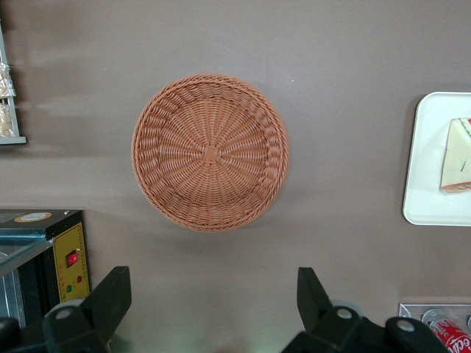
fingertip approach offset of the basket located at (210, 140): 16 inches
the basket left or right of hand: left
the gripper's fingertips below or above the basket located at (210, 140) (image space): below
